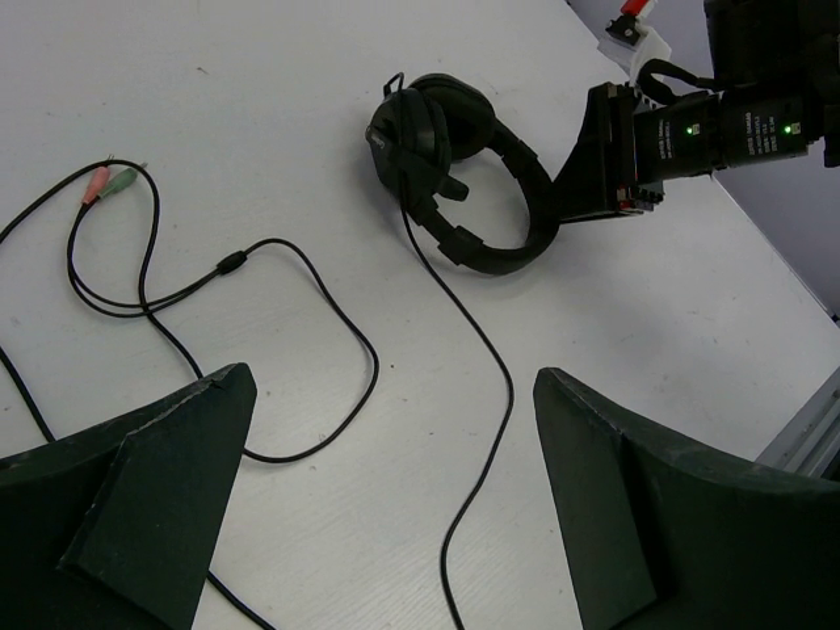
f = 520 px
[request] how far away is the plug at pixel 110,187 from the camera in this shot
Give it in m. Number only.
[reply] 0.351
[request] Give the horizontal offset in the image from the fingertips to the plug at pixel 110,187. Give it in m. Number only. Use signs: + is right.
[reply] -0.202
